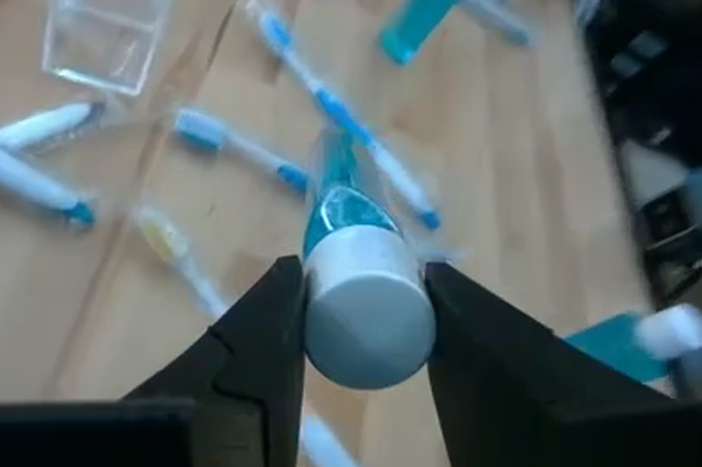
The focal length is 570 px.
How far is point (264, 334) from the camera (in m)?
0.07
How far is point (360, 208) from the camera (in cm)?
12.1
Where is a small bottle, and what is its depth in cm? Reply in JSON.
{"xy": [404, 32], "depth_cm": 38.5}
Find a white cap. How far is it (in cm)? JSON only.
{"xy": [369, 311], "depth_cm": 9.1}
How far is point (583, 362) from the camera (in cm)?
6.7
